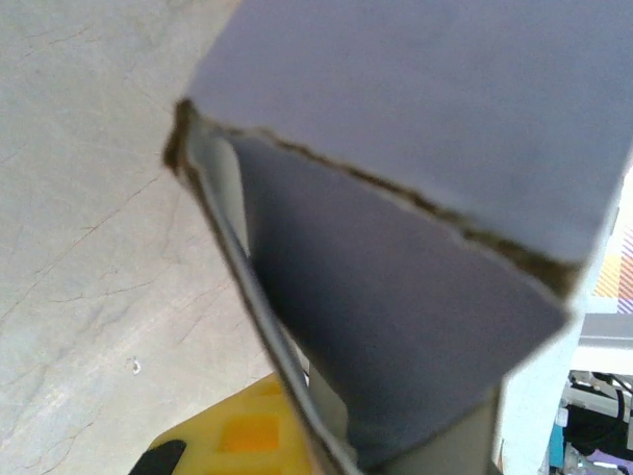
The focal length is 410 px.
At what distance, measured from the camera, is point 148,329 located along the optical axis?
0.262 m

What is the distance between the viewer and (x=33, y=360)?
0.209m

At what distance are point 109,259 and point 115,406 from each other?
91mm

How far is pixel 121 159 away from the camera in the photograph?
242 millimetres

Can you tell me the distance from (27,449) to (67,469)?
27mm

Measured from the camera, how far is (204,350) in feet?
0.986

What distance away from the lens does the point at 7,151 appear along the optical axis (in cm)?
19.6

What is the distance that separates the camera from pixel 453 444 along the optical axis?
61 mm

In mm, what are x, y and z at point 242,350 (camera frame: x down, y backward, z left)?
(92, -331, 61)

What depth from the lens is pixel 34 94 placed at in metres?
0.204

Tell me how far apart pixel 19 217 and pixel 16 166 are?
0.025 m

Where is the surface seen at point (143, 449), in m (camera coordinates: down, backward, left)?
(0.139, -0.262, 0.113)

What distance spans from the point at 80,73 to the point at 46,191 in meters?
0.068

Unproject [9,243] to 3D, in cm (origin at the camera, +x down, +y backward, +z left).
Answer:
(0.3, -19.8, 15.2)

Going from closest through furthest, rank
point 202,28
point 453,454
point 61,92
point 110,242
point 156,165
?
point 453,454, point 61,92, point 110,242, point 156,165, point 202,28

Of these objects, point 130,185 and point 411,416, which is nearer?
point 411,416

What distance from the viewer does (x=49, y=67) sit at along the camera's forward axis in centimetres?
20.9

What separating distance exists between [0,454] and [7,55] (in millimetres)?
197

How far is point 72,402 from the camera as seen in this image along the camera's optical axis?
8.88 inches

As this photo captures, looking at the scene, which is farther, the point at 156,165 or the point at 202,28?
the point at 202,28

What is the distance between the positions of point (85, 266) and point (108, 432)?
0.104 m

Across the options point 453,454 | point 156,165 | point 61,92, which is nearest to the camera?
point 453,454

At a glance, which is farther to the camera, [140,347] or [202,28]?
[202,28]
